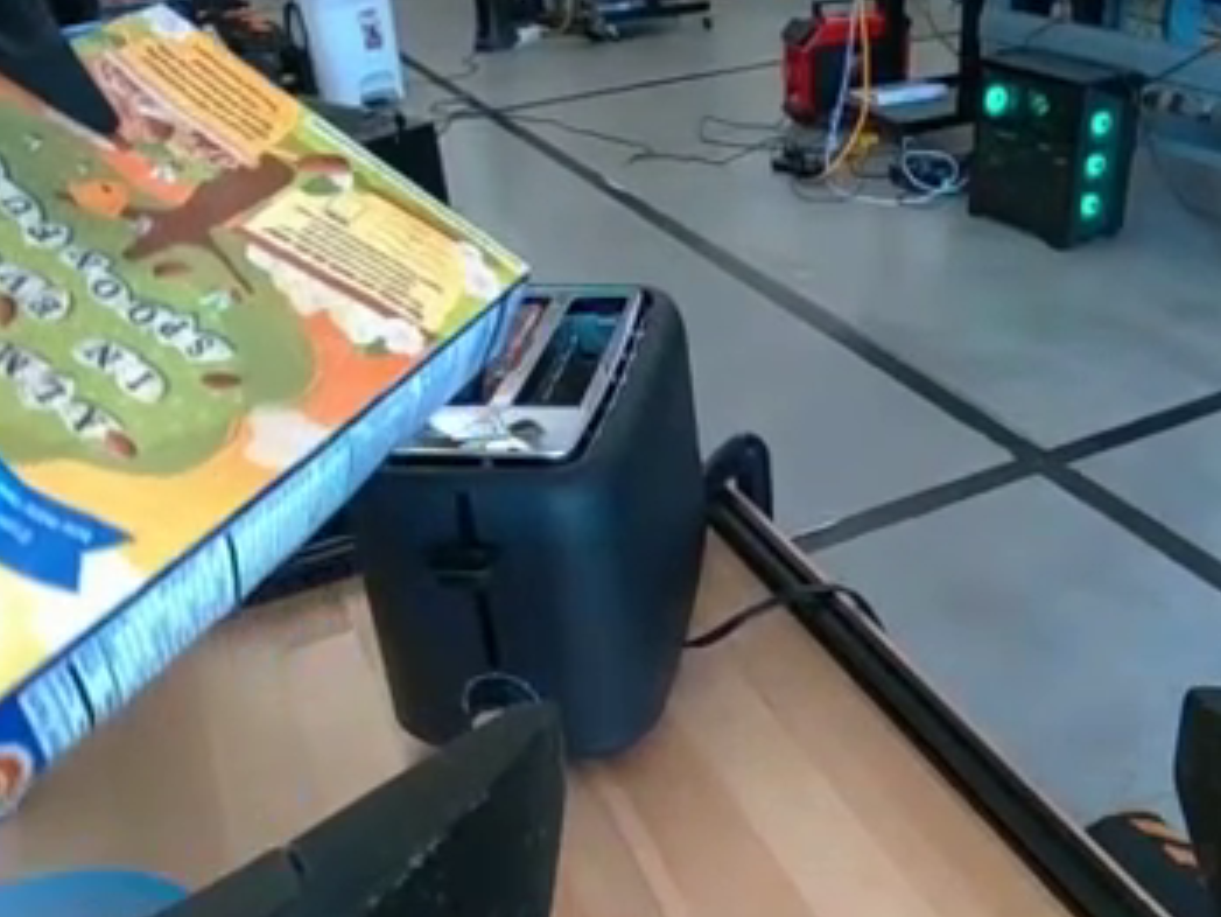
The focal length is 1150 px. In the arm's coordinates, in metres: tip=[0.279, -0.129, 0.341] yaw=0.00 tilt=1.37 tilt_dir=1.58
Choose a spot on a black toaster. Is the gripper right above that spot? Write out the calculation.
Black toaster: at (544, 526)
Spot straight below the gripper: below the image
Offset right in the image ≈ -0.106 m
Offset up in the image ≈ 0.365 m
Image right, in the arm's axes = (cos(yaw), sin(yaw)) = (cos(0.00), sin(0.00)) = (1.000, 0.000)
Image up, in the arm's axes = (-sin(yaw), cos(yaw)) = (0.000, 1.000)
Move = offset right × image right + offset up × image up = -0.106 × (1.000, 0.000) + 0.365 × (0.000, 1.000) = (-0.106, 0.365) m
Goal = tip + move = (0.279, -0.129) + (-0.106, 0.365) = (0.173, 0.236) m
Length of the move = √((-0.106)² + 0.365²) = 0.380 m
Lined up (within 0.02 m)? 0.380 ≥ 0.02, so no
